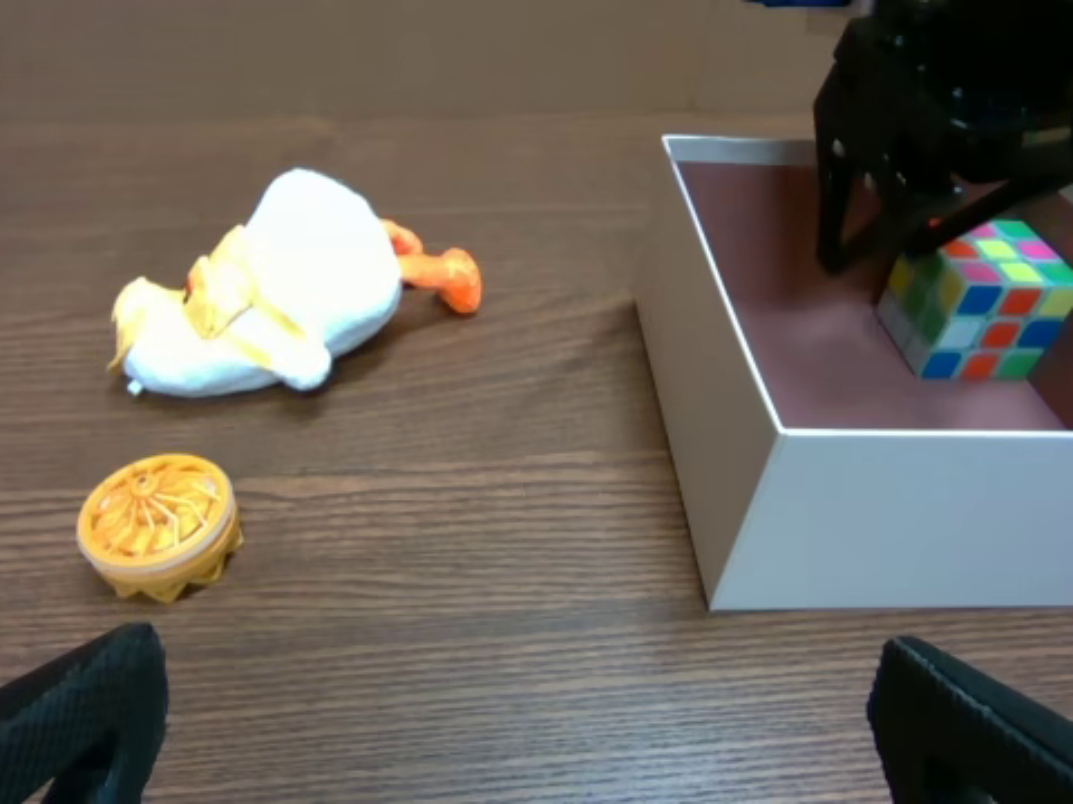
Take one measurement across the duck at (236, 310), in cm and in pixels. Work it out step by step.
Real size ≈ 14.9 cm
Endpoints: (113, 370), (405, 230)
Size in pixels = √((405 - 113)² + (370 - 230)²) = 324 px
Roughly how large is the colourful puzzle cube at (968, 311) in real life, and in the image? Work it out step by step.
Real size ≈ 8.3 cm
Endpoints: (912, 368), (1041, 239)
Size in pixels = √((1041 - 912)² + (368 - 239)²) = 182 px
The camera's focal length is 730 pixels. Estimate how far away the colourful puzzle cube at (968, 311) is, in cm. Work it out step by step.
Depth = focal length × real size / size in pixels = 730 × 8.3 / 182 = 33.3 cm
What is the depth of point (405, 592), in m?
0.26
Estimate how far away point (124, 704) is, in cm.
8.6
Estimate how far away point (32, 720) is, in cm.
7.0
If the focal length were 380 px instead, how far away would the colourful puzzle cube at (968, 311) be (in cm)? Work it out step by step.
Depth = focal length × real size / size in pixels = 380 × 8.3 / 182 = 17.3 cm
